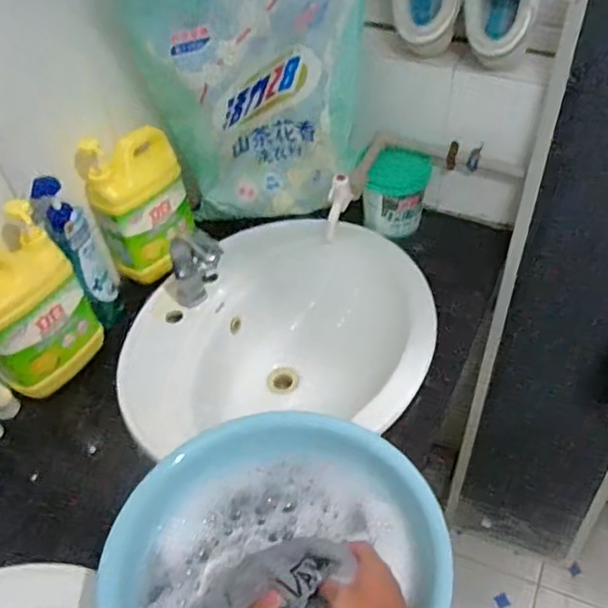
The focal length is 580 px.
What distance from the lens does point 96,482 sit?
0.898m

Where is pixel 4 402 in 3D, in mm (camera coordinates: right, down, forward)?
(-403, 141, 835)

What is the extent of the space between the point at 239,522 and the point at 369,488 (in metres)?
0.150

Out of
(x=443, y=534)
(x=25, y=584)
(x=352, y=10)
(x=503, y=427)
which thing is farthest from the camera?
(x=503, y=427)

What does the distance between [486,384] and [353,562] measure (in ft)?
2.464

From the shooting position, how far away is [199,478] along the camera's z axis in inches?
25.36

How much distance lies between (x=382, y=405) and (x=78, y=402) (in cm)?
45.4

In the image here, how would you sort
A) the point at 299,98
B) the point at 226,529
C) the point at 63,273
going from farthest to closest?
the point at 299,98, the point at 63,273, the point at 226,529

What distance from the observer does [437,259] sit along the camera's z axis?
114.4cm

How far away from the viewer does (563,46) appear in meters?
0.822

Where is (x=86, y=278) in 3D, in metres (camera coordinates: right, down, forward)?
(-0.304, -0.030, 0.884)

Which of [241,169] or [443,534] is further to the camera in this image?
[241,169]

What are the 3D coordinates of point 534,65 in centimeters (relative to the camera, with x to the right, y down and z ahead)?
(35.7, -35.7, 90.4)

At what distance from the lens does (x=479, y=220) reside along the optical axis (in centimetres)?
108.9

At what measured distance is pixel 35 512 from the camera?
838 millimetres

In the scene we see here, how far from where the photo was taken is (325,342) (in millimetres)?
1025

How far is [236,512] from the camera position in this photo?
0.636m

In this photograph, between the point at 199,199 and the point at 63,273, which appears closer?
the point at 63,273

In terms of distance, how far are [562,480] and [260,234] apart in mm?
810

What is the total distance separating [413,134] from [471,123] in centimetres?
9.7

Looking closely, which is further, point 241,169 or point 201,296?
point 241,169

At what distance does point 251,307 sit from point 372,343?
218 mm

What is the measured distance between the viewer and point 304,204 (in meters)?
1.159
